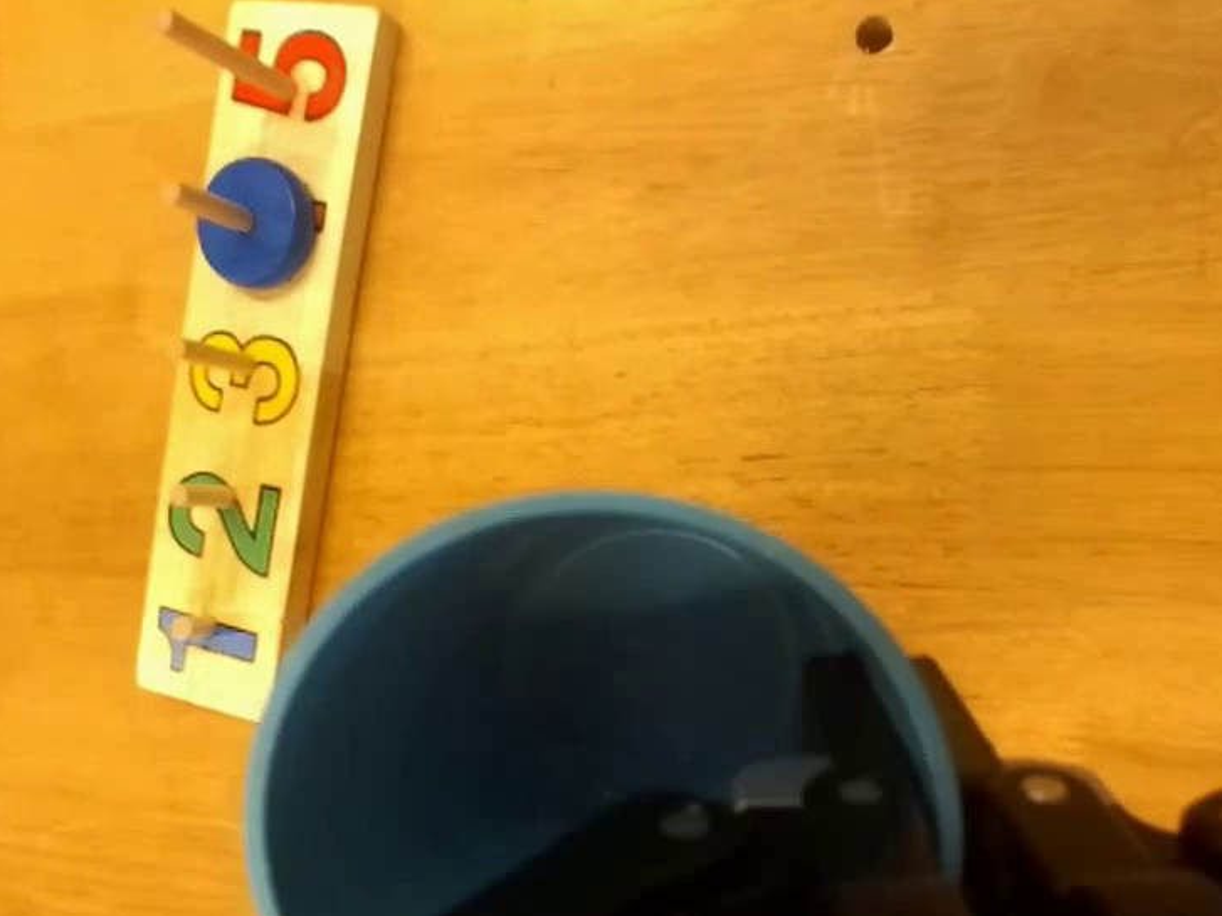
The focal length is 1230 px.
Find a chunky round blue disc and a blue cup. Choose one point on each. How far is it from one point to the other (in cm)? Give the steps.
Chunky round blue disc: at (259, 256), depth ≈ 36.8 cm
Blue cup: at (543, 668), depth ≈ 21.7 cm
Gap in the image plane ≈ 15.3 cm
Depth gap = 36.8 − 21.7 = 15.1 cm
Straight-line distance = √(gap in the image plane² + depth gap²) = √(15.3² + 15.1²) = 21.5 cm
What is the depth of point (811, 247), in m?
0.327
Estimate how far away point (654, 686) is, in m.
0.217
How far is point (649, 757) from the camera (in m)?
0.221
